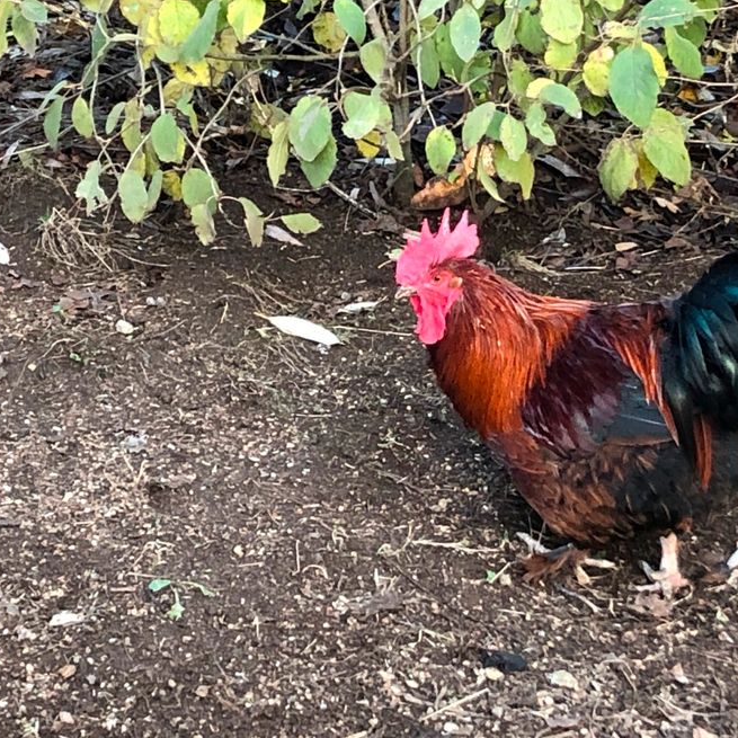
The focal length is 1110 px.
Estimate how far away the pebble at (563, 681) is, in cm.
271.3
